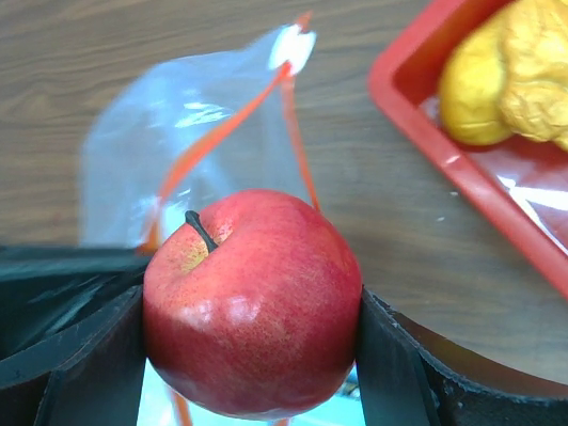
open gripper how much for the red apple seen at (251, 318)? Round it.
0.07 metres

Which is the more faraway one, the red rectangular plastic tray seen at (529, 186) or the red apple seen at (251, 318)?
the red rectangular plastic tray

